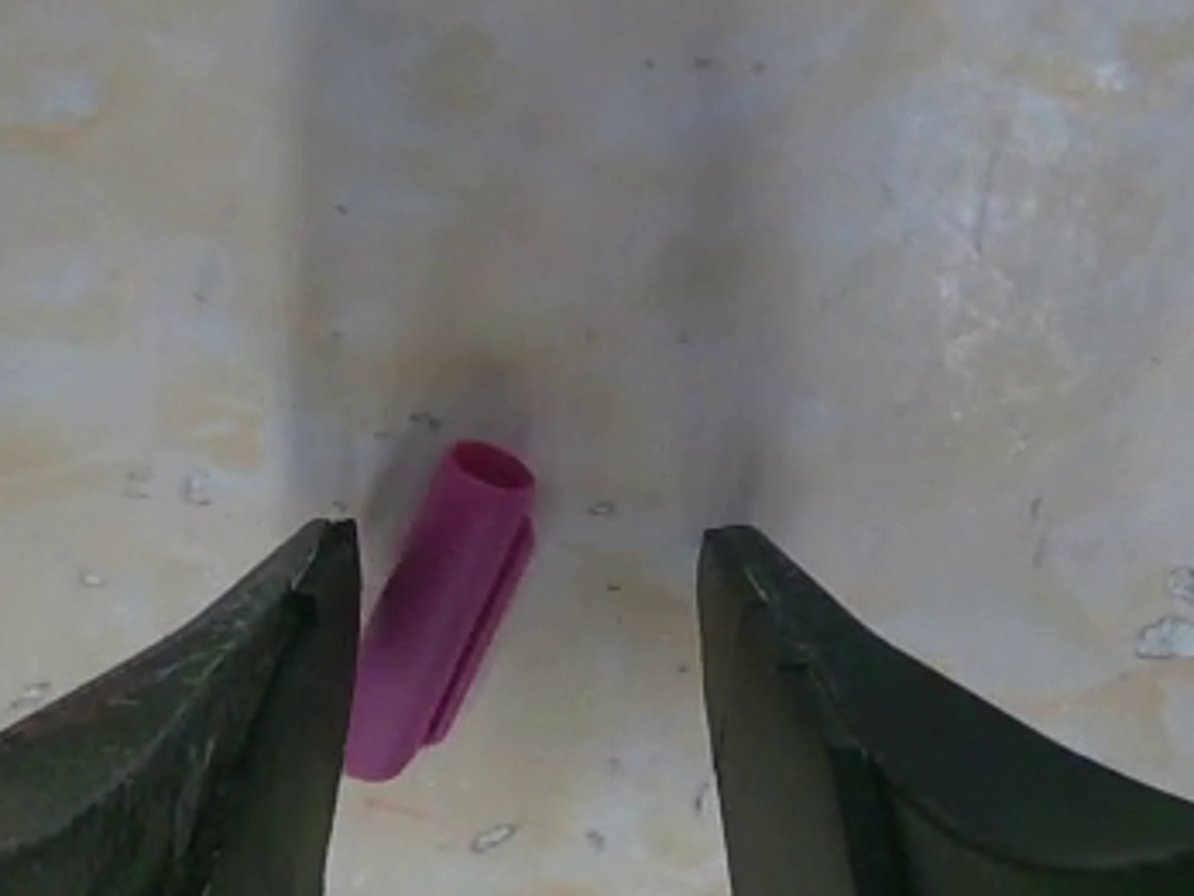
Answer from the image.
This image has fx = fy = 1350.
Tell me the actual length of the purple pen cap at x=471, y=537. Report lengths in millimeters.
approx. 42 millimeters
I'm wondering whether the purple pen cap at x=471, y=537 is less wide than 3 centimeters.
yep
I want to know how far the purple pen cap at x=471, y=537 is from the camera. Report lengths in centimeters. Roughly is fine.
approx. 15 centimeters
